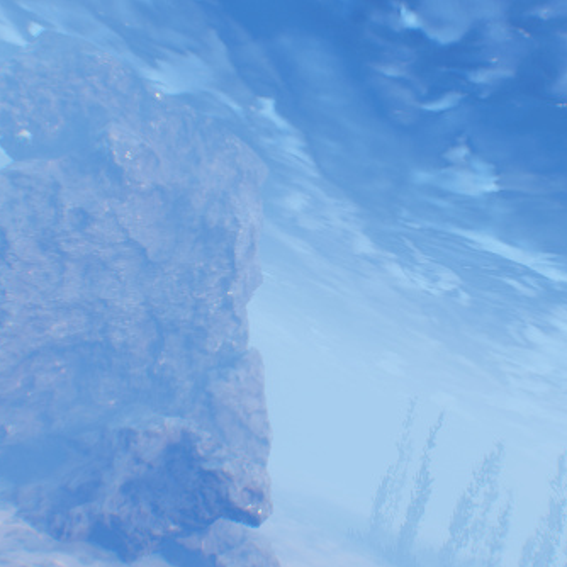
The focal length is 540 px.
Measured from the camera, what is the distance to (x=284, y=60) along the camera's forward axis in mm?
14715

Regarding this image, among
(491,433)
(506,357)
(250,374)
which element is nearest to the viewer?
(250,374)

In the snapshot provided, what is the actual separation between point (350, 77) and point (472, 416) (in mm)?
58196

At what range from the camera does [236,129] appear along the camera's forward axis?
2003 centimetres

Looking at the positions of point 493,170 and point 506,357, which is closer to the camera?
point 493,170

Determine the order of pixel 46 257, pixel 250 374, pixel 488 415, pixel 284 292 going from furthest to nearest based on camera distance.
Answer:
1. pixel 488 415
2. pixel 284 292
3. pixel 250 374
4. pixel 46 257

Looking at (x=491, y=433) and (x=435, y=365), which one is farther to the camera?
(x=491, y=433)

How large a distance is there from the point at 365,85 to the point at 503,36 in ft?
14.2

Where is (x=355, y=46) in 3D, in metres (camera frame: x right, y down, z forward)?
(1.80, -5.71, 12.81)

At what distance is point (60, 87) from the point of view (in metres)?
18.8

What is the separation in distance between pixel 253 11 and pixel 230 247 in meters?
7.61

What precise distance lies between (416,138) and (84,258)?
10.5 m

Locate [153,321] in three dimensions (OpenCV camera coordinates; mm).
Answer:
(-3884, 1165, 17987)

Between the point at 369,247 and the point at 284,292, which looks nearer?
the point at 369,247

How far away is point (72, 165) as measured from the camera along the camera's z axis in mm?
18081

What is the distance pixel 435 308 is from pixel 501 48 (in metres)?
20.2

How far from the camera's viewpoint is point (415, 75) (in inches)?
501

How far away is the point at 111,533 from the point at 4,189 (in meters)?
10.1

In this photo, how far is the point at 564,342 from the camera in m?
25.2

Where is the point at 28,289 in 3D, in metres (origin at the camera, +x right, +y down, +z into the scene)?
(-6.80, 0.13, 16.26)

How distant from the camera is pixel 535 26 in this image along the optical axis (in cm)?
973

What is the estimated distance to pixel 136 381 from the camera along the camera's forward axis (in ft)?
58.8

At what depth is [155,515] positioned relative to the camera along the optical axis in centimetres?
1344
